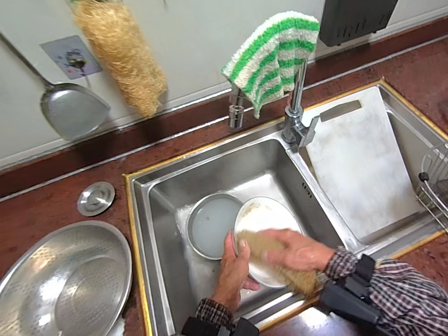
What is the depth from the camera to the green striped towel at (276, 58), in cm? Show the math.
Opposite edges: (314, 17), (244, 94)
True size across the line of sight ≈ 16.8 cm
Apparent size = √((314 - 244)² + (94 - 17)²) = 104 px
Focal length ≈ 220 px
Distance from the camera = focal length · true size / apparent size = 220 · 16.8 / 104 = 35.5 cm
